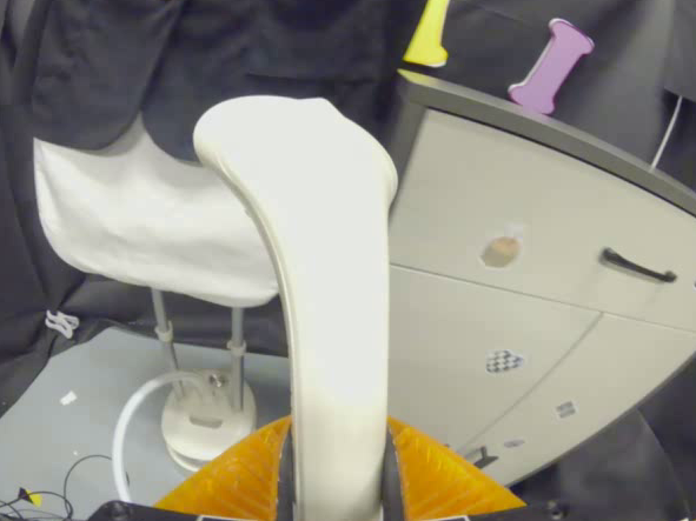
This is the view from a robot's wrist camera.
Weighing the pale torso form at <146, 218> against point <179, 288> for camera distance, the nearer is the pale torso form at <146, 218>.
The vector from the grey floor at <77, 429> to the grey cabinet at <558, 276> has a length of 143.2cm.
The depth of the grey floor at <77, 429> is 91.7cm.
